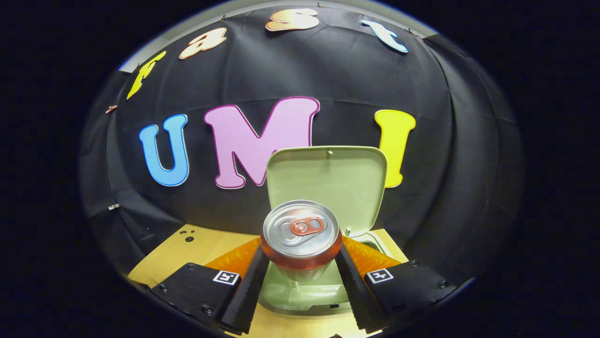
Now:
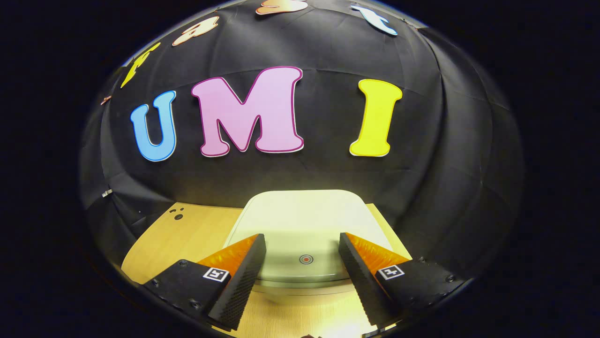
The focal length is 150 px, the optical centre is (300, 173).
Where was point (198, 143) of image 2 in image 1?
[213, 174]
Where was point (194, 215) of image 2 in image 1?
[205, 239]
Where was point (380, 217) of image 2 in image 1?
[391, 241]
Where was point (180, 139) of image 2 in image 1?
[193, 167]
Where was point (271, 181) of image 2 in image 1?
hidden
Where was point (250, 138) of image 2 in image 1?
[266, 173]
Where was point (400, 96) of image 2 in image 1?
[414, 126]
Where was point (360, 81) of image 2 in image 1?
[376, 113]
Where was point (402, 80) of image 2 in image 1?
[416, 106]
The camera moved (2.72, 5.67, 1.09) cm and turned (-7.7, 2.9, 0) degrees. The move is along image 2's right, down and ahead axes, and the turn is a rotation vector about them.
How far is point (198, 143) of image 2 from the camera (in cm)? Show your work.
Same point in image 1: (213, 174)
Lens distortion: too large to triangulate
Depth ≈ 42.3 cm
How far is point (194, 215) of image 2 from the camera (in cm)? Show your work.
Same point in image 1: (205, 239)
Lens distortion: too large to triangulate
Depth ≈ 60.6 cm
